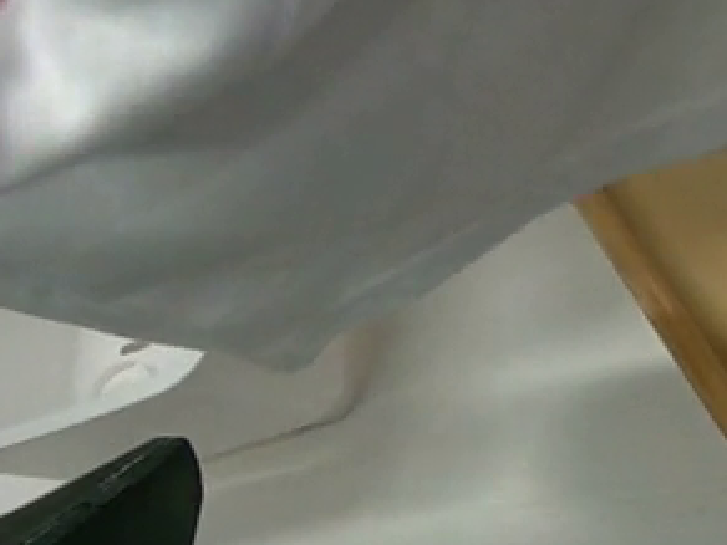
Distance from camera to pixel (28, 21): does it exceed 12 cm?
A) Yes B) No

A) Yes

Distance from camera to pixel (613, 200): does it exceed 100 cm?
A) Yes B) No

B) No

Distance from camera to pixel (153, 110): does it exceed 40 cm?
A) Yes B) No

B) No

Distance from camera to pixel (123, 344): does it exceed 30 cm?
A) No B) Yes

B) Yes

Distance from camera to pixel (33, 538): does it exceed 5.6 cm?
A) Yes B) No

A) Yes

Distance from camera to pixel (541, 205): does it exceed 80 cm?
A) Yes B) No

B) No

